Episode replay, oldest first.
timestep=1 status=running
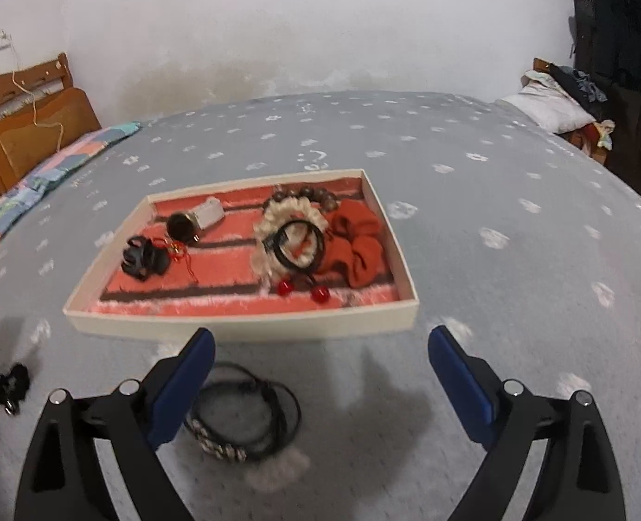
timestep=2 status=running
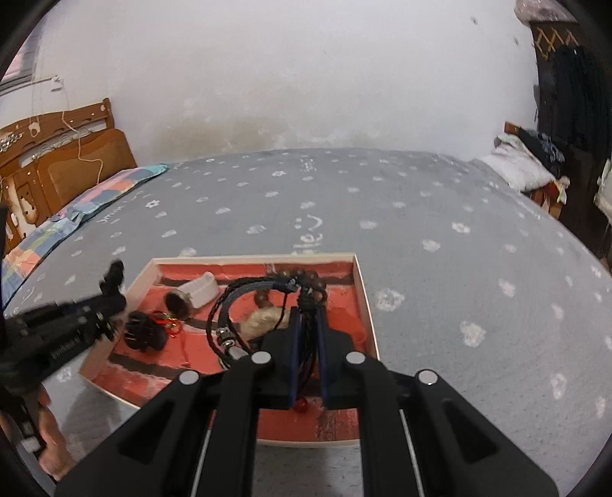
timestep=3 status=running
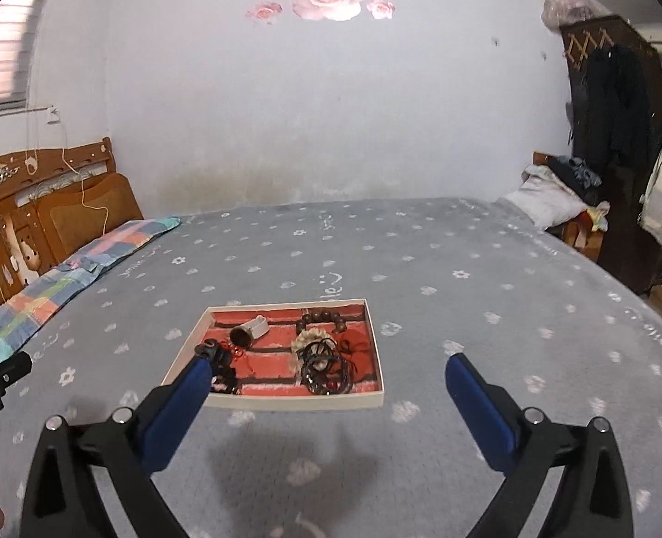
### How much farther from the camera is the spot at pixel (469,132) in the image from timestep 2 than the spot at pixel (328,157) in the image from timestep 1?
560 mm

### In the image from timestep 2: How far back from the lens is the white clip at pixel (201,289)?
273 mm

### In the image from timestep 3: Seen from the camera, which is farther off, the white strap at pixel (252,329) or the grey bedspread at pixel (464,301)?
the grey bedspread

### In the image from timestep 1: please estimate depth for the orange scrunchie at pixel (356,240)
258 mm

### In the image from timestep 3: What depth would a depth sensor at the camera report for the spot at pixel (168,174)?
1432 mm

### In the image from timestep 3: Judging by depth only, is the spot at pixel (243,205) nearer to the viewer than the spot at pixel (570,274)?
no

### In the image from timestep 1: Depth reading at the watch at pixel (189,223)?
303 mm

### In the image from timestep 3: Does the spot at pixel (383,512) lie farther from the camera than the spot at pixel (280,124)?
no

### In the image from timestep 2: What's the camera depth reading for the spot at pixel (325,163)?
896 mm

